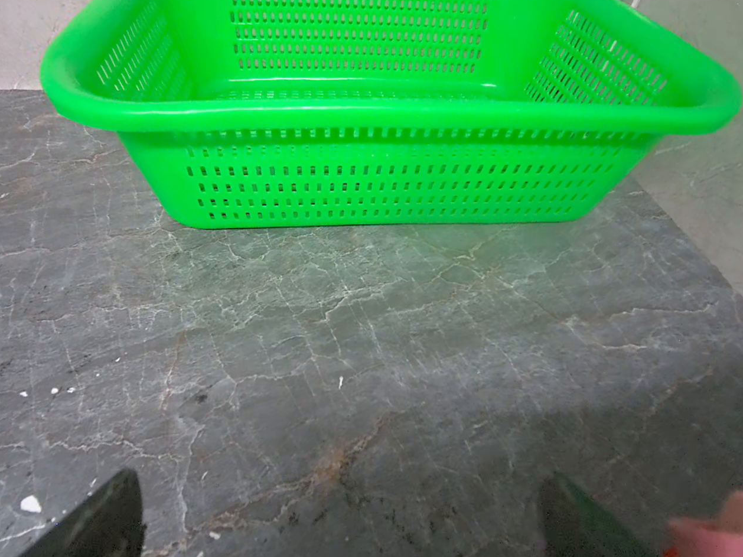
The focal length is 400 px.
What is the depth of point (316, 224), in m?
0.254
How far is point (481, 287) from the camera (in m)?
0.241
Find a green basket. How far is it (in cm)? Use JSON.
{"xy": [183, 67], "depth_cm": 34.1}
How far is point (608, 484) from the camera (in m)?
0.173
